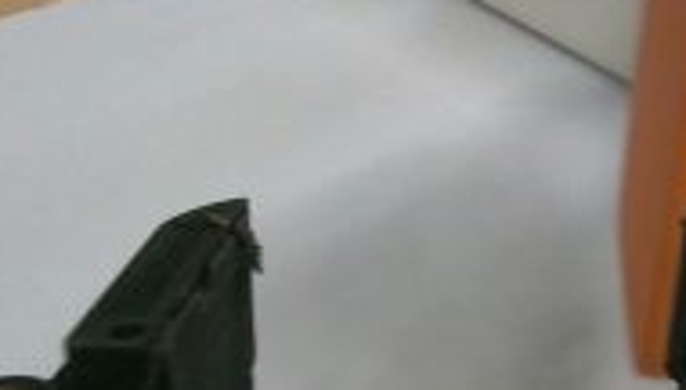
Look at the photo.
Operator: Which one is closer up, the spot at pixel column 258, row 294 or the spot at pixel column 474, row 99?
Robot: spot at pixel column 258, row 294
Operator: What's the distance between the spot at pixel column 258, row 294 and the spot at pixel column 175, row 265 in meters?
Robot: 0.168
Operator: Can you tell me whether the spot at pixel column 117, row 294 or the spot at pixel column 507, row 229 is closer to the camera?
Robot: spot at pixel column 117, row 294
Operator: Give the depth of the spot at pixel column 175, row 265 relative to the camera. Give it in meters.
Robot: 0.087
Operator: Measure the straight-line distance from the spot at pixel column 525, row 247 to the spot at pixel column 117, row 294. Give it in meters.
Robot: 0.208
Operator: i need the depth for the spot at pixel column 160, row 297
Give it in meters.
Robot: 0.080
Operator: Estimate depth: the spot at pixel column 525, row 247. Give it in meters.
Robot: 0.270
